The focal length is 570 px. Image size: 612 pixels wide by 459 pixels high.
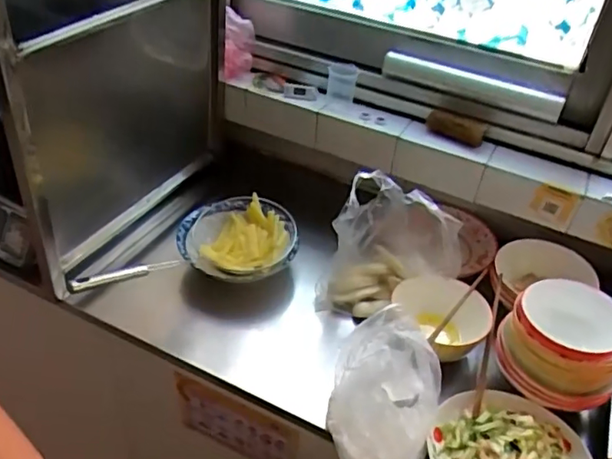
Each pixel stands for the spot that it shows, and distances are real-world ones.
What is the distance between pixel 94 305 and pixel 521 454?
25.77 inches

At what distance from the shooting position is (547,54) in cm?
98.3

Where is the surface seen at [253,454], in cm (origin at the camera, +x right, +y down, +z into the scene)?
(-8.3, 35.1, 88.8)

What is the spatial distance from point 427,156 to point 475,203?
0.118 m

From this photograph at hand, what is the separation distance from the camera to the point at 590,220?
3.067ft

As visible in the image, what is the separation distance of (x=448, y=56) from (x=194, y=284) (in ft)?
1.975

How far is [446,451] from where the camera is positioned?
0.727m

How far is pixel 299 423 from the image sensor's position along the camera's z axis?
2.573 ft

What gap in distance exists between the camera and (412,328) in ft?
2.264

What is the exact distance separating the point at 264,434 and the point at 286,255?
0.279 metres

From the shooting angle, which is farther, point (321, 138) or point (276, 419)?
point (321, 138)

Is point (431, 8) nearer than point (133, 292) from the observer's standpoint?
No

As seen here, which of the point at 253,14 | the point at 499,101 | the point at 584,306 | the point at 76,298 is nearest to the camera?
the point at 584,306

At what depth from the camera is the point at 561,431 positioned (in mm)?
755

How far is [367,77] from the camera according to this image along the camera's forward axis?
3.508 ft

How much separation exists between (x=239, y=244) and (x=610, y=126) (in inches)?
24.89

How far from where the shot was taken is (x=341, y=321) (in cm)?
93.3

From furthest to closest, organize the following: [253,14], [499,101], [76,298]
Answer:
[253,14]
[499,101]
[76,298]

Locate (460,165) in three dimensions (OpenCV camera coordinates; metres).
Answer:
(0.266, -0.111, 0.985)

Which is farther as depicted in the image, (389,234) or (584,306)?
(389,234)

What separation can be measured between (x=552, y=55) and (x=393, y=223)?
1.359ft

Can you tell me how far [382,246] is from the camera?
3.090 feet

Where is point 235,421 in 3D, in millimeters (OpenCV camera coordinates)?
(-107, 291, 861)
